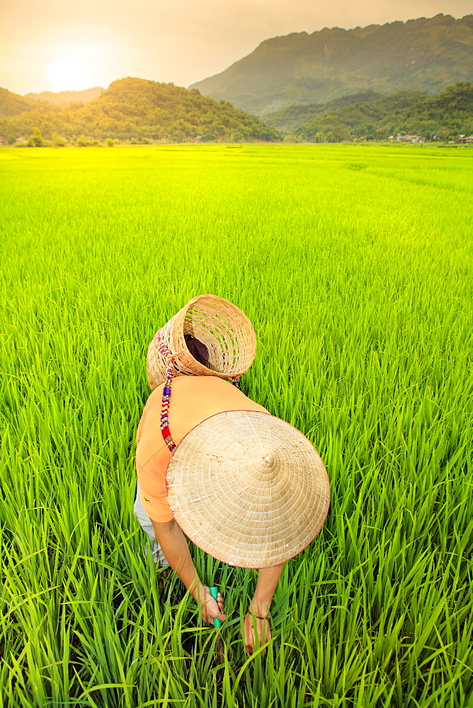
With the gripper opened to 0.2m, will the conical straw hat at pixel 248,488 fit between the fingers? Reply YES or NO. NO
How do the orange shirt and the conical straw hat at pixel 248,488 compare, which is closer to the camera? the conical straw hat
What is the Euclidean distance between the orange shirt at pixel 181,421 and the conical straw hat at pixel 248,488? 0.315m
